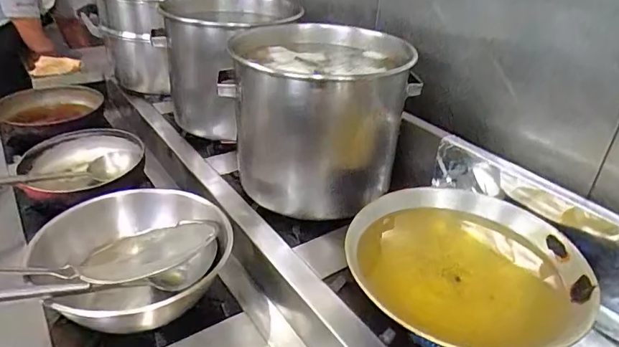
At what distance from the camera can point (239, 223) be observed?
93.4cm

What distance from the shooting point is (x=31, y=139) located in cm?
147.9

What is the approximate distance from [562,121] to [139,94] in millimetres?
1308

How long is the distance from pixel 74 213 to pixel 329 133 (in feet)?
1.750

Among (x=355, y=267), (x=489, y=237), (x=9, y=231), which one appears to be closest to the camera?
(x=355, y=267)

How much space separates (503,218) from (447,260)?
116 millimetres

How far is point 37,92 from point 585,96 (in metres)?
1.746

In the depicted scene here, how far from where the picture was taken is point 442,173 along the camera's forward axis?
939 mm

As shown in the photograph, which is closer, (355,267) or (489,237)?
(355,267)

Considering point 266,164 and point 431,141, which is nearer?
point 431,141

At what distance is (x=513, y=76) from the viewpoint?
92.9 centimetres

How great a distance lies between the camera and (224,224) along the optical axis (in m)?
0.853

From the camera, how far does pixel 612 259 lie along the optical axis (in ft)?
2.329

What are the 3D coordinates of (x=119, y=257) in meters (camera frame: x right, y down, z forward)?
(-0.356, 0.158, 0.825)

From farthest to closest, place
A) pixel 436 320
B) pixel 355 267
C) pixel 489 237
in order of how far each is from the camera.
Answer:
pixel 489 237
pixel 355 267
pixel 436 320

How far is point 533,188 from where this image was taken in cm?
80.0

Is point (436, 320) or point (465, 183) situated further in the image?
point (465, 183)

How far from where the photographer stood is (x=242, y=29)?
1008 millimetres

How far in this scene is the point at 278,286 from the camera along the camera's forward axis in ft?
2.747

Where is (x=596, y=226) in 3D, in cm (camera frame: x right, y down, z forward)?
(46.0, 8.6, 70.6)

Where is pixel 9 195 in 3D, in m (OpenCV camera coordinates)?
(-0.723, 0.053, 1.062)

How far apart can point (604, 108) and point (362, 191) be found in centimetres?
46.0

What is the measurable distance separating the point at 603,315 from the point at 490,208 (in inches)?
9.12
